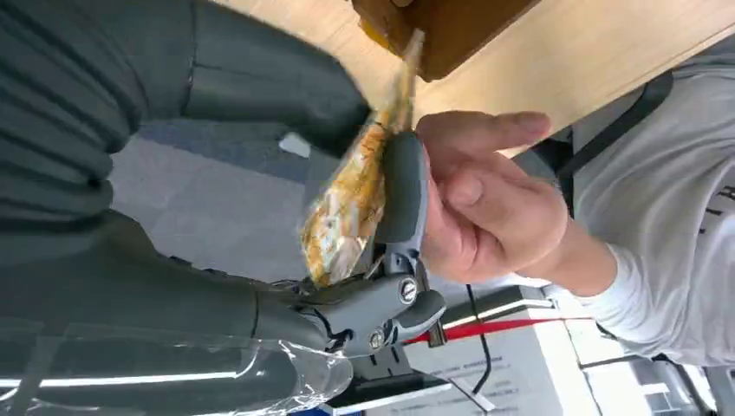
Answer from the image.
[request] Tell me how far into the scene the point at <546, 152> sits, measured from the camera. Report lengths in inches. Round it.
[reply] It's about 35 in away.
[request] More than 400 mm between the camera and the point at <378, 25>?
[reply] No.
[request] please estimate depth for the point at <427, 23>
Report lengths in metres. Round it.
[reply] Approximately 0.21 m.
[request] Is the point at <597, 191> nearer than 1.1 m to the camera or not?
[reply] Yes.
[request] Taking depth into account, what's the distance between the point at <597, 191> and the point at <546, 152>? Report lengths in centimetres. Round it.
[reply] Around 17 cm.
